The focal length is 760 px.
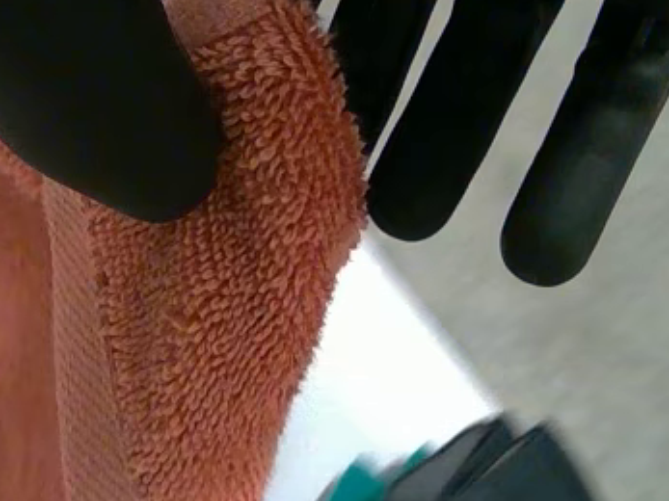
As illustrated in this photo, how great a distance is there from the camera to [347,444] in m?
0.544

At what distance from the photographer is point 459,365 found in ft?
2.485

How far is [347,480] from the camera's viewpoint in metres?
0.452

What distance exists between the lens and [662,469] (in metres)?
0.708

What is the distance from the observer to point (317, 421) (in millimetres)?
534

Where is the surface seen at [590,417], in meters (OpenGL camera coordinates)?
(0.243, -0.158, -0.724)

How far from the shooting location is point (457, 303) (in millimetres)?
754

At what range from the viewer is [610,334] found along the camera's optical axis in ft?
2.293

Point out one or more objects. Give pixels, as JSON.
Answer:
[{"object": "towel", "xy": [261, 168]}]

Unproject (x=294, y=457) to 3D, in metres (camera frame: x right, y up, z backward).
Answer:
(-0.027, -0.135, -0.492)

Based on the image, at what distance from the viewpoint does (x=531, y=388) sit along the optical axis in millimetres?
742
